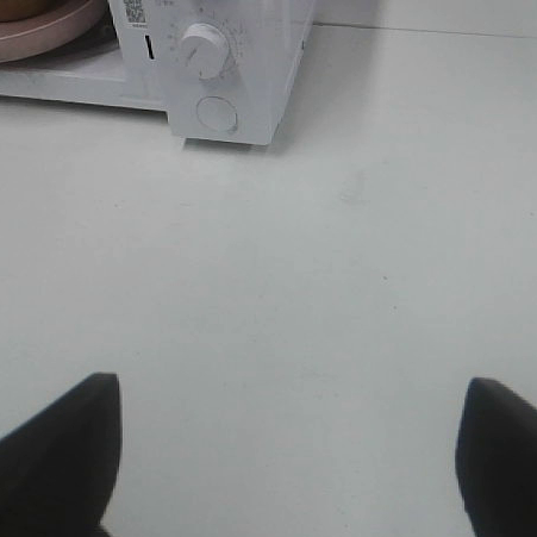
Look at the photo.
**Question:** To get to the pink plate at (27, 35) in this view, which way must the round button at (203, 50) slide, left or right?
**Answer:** Left.

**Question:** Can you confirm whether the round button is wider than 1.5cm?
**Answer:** Yes.

